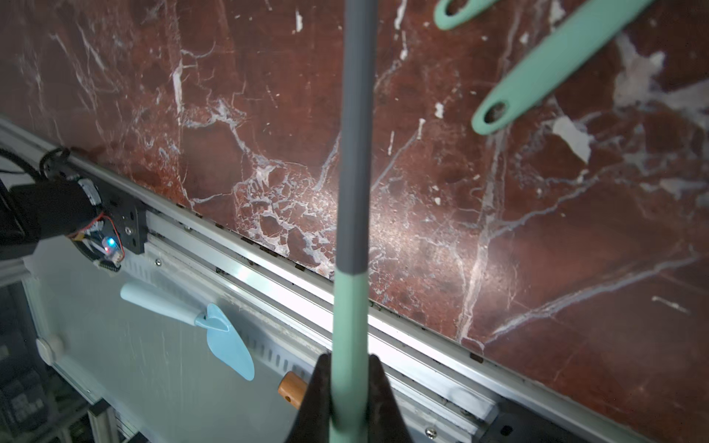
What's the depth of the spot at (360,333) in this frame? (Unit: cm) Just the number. 6.2
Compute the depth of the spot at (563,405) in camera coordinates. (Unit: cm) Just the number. 17.9
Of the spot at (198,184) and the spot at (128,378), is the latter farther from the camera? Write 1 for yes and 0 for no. 1
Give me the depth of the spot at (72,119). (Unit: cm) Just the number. 32.0
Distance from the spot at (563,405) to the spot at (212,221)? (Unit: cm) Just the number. 34.8
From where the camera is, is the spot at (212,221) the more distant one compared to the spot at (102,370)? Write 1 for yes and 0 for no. 0
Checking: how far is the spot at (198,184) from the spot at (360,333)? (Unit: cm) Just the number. 26.4
